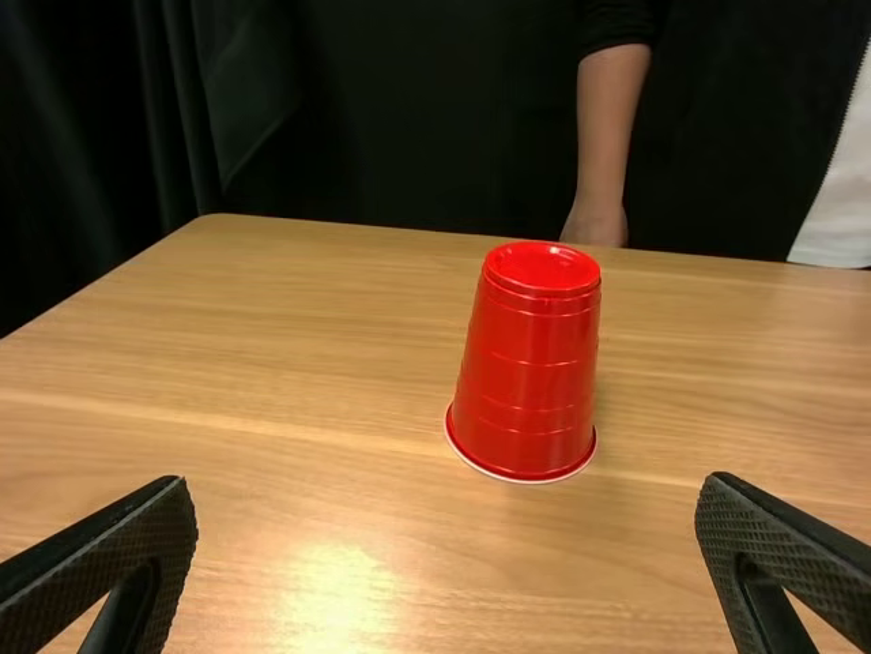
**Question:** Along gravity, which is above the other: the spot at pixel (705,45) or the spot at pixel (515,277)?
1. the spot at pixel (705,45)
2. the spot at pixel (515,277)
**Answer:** 1

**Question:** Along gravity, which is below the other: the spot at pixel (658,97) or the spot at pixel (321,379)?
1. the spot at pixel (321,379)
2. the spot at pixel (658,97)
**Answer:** 1

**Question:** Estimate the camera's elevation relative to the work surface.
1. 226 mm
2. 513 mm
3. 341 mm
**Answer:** 1

